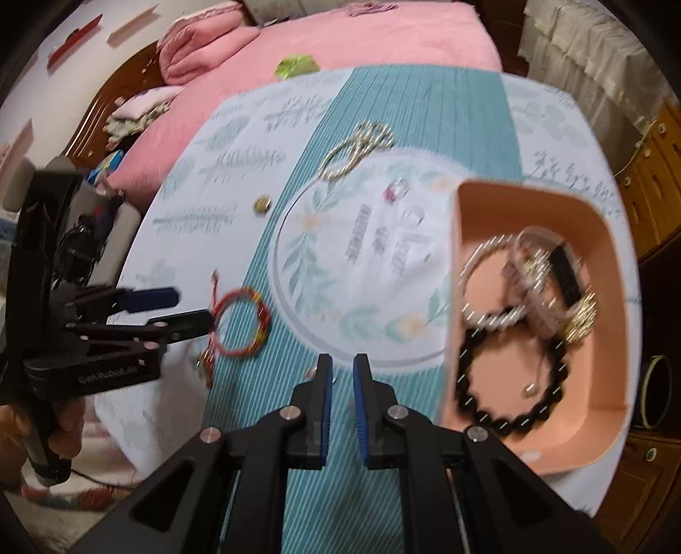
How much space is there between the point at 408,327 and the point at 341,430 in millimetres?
87

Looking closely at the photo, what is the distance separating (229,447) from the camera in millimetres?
66

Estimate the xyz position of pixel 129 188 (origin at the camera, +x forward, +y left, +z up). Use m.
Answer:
(0.785, 0.923, 0.456)

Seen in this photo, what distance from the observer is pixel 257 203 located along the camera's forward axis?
249 millimetres

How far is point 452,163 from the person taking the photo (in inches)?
8.07

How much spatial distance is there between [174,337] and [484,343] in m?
0.200

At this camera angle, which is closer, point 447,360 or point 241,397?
point 447,360

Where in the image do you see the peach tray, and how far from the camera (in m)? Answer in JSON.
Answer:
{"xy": [455, 255], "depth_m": 0.147}

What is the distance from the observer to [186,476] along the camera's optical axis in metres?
0.051

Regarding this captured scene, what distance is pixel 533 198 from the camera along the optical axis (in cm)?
13.7

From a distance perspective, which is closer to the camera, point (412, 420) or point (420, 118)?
point (412, 420)

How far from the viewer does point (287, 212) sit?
0.237 meters

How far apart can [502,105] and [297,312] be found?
13.40 inches

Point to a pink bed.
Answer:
[340,38]

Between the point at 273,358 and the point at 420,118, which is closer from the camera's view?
the point at 273,358

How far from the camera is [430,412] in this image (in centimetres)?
15.4

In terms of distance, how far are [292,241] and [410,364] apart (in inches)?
5.59

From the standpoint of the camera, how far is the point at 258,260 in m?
0.230

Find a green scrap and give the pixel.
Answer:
(295, 66)

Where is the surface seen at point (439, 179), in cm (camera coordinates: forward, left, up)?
(20.4, -8.7, 10.1)
